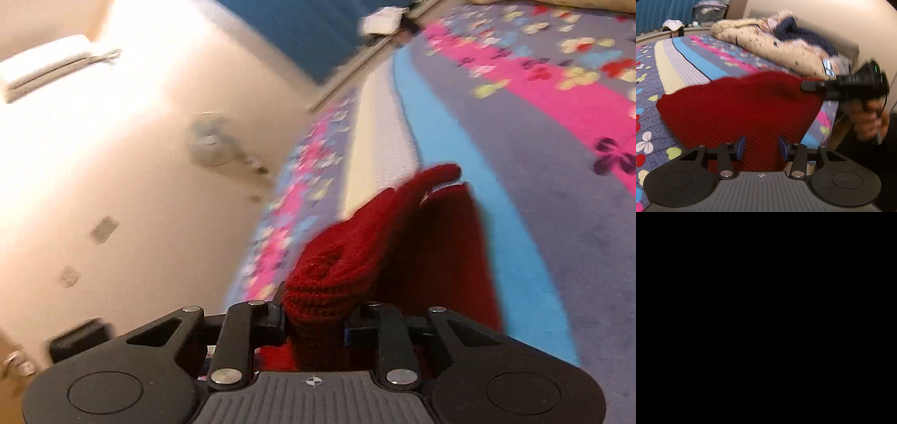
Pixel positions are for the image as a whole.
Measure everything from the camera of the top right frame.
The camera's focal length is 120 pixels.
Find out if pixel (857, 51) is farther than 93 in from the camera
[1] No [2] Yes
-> 1
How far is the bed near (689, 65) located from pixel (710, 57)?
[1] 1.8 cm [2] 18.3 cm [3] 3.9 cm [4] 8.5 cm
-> 2
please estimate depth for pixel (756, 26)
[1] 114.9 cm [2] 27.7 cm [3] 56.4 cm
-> 1
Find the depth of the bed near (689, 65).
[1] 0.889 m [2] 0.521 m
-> 2
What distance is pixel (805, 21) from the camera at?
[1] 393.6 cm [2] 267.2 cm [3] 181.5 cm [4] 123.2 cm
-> 4
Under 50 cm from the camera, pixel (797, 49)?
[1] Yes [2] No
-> 2
